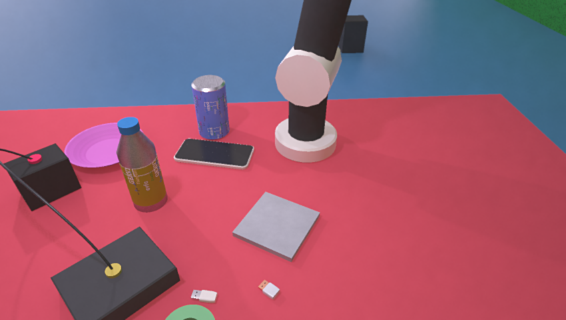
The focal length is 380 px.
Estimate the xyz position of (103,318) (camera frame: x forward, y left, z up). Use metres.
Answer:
(0.457, 0.218, -0.193)

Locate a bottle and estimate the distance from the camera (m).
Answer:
[140, 167], 0.577 m

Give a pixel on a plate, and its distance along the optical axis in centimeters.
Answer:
[95, 147], 77.0 centimeters

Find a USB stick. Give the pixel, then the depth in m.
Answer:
(204, 296), 0.508 m

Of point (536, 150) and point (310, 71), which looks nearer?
point (310, 71)

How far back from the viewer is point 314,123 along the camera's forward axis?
2.349 feet

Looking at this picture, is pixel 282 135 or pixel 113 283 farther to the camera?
pixel 282 135

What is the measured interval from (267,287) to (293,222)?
12.3 cm

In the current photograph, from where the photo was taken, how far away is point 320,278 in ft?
1.774

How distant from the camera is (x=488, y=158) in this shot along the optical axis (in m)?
0.762

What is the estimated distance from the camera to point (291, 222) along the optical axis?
61.0 centimetres

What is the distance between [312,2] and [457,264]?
1.486 feet

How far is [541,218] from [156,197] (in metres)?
0.648

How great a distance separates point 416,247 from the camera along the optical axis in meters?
0.585

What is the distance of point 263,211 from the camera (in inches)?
24.71

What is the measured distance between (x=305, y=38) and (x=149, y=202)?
1.224 ft

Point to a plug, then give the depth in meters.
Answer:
(269, 289), 0.517 meters

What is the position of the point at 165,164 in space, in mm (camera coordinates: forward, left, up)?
(736, 230, -8)

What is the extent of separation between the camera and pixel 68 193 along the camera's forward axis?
66.5cm

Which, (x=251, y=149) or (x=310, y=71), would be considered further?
(x=251, y=149)

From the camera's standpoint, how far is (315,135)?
2.413 feet
